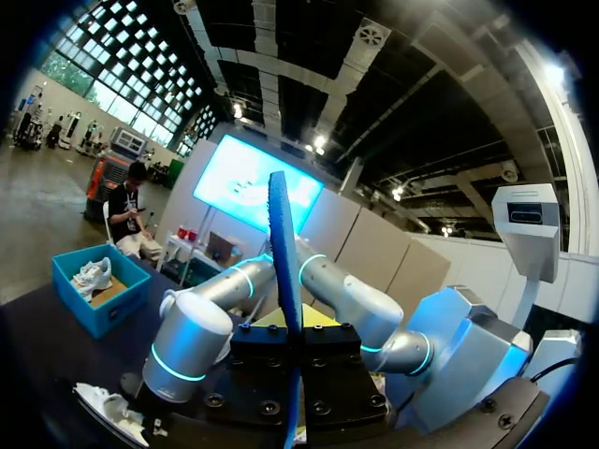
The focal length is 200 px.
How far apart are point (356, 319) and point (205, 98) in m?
8.898

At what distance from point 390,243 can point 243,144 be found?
6.235ft

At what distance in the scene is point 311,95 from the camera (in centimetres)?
485.9

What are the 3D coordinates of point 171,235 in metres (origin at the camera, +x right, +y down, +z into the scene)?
(-1.296, 0.064, 1.740)

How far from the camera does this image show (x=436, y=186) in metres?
5.109

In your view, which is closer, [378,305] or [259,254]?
[378,305]

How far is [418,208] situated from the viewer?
21.153 ft

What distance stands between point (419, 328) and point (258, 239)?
1.896 m

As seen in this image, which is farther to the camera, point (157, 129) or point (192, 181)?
point (157, 129)

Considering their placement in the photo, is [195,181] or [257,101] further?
[257,101]

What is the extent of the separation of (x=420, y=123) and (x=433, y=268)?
3.729 meters

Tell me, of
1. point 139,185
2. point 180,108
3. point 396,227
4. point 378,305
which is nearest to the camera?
point 378,305

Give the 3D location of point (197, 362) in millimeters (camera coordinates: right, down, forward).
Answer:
(-149, 197, 215)

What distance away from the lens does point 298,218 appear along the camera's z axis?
180.2 cm

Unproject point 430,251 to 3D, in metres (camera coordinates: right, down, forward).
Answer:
(1.728, 0.287, 2.144)

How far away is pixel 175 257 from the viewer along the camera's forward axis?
6.735 feet

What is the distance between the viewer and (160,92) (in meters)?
4.437

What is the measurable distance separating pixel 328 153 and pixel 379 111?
10.432 feet

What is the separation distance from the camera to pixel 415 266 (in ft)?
7.085

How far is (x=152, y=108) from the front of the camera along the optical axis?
4508 mm

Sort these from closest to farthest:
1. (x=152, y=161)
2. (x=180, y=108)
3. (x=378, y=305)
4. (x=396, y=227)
1. (x=378, y=305)
2. (x=396, y=227)
3. (x=152, y=161)
4. (x=180, y=108)

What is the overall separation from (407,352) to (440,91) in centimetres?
482.3

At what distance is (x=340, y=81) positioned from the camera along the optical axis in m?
3.698
